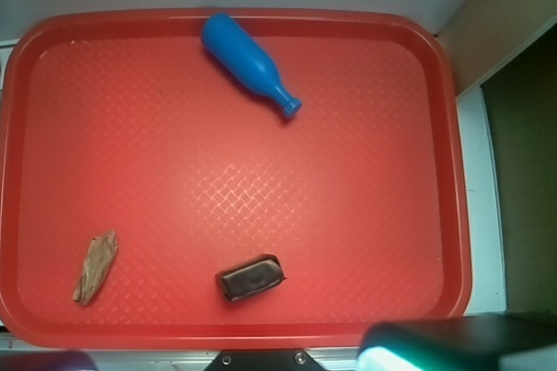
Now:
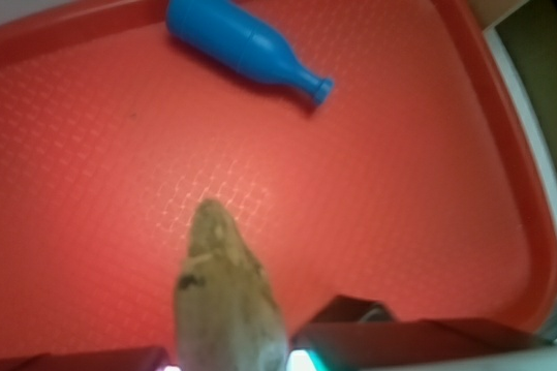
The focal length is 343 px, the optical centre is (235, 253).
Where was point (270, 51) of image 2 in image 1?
[262, 71]
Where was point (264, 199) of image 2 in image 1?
[232, 171]
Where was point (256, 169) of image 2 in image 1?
[234, 149]
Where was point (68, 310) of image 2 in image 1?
[79, 205]
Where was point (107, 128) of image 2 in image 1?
[143, 96]
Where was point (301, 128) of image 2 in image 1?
[275, 130]
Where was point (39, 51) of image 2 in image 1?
[117, 36]
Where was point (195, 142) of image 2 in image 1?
[198, 120]
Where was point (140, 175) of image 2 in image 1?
[154, 131]
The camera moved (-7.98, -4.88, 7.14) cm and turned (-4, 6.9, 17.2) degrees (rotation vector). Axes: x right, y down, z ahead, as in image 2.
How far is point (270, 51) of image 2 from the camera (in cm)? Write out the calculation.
Same point in image 1: (262, 71)
Lens distortion: too large to triangulate
Depth by eye ≈ 19.5 cm
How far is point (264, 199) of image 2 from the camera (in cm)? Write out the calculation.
Same point in image 1: (232, 171)
Lens distortion: small
Without the rotation = (232, 171) rotated by (4, -6.9, -17.2) degrees = (162, 155)
Shift in x = 162 − 264 = -102 px
Pixels from centre = 162 − 235 = -73 px
Depth = (focal length × move right − pixels from centre × move ahead) / shift = (343 × (-7.98) − (-73) × 7.14) / (-102) = (-2737.14 − (-521.22)) / (-102) = -2215.92 / (-102) = 21.7 cm
